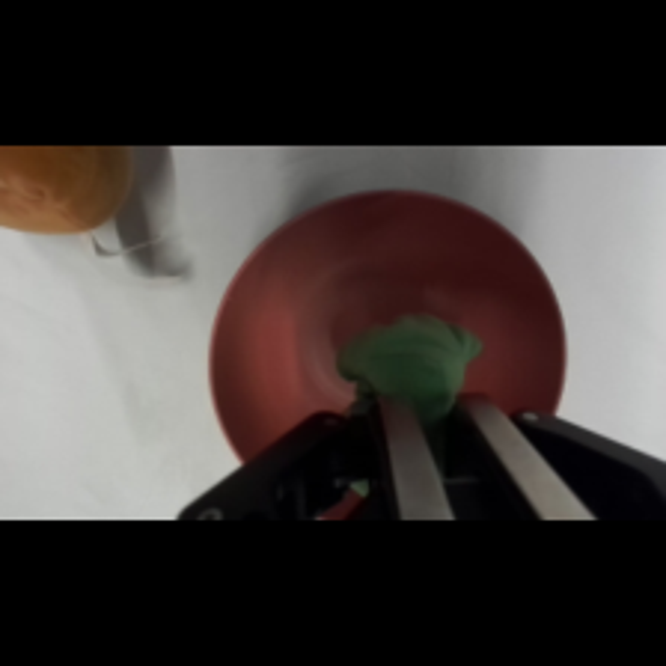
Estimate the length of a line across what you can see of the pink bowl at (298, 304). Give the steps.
Physical size ≈ 15.9 cm
Edge pixels: (213, 340), (551, 288)
Apparent size = √((551 - 213)² + (340 - 288)²) = 342 px
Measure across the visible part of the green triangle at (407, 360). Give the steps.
Physical size ≈ 4.3 cm
Edge pixels: (357, 338), (463, 386)
Apparent size = √((463 - 357)² + (386 - 338)²) = 116 px
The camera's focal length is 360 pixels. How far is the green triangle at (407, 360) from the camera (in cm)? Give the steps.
Depth = focal length × physical size / apparent size = 360 × 4.3 / 116 = 13.3 cm
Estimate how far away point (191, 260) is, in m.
0.219
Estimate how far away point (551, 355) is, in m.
0.178
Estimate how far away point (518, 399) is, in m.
0.196
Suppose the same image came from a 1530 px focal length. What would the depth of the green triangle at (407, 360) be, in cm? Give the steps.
Depth = focal length × physical size / apparent size = 1530 × 4.3 / 116 = 56.7 cm
